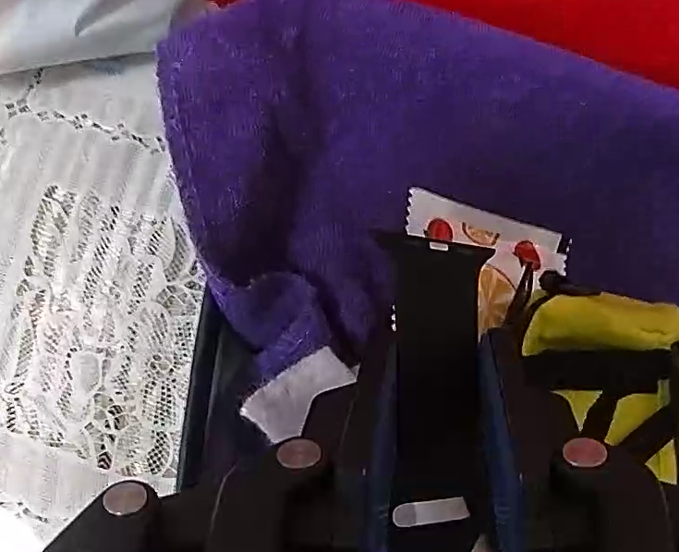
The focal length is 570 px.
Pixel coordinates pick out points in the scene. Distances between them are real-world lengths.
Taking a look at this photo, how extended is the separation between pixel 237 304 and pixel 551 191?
11.7cm

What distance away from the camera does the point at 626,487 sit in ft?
0.216

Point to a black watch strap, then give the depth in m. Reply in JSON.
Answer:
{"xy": [433, 419], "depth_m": 0.120}

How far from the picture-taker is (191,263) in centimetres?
16.8

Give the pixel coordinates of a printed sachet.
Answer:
(484, 229)

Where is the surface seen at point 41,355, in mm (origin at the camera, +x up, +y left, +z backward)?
(-25, 89, -151)

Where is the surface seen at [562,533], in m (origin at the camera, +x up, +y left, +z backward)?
(-0.035, -0.028, -0.066)

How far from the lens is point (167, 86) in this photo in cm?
13.5

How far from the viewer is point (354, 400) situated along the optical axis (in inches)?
3.67

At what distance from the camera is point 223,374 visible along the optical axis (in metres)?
0.132

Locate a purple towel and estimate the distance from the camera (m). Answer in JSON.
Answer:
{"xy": [447, 132], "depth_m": 0.177}

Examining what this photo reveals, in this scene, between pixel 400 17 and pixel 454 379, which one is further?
pixel 400 17

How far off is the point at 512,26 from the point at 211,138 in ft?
0.414

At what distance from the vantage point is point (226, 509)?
0.070m

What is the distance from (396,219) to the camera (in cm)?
17.0

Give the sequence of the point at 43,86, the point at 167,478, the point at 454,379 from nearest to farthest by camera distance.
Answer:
the point at 454,379 → the point at 167,478 → the point at 43,86

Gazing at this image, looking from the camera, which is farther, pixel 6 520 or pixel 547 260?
pixel 547 260

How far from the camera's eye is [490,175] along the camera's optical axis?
0.181m

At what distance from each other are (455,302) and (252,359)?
0.051m

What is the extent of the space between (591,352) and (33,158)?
18.2cm
